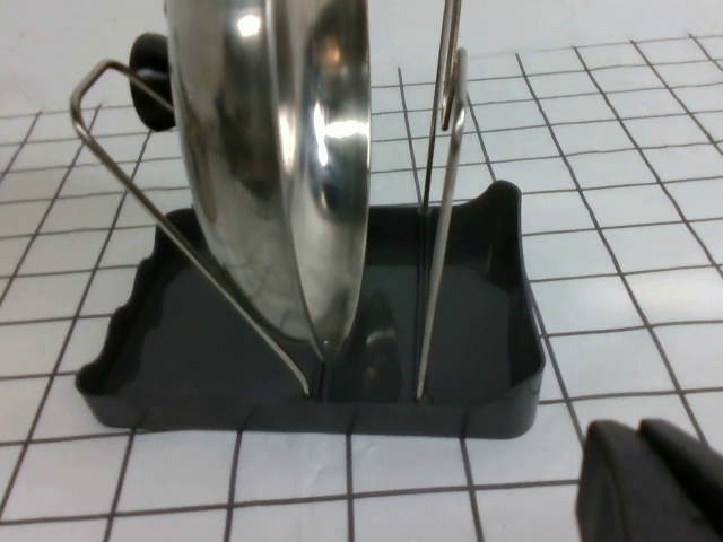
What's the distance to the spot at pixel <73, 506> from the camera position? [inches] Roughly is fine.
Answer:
11 inches
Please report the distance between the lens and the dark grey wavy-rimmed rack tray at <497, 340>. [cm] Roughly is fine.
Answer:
34 centimetres
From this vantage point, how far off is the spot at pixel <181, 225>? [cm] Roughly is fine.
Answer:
40 centimetres
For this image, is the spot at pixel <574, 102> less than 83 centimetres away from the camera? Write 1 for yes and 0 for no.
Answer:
1
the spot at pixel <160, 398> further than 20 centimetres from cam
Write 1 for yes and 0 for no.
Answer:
1
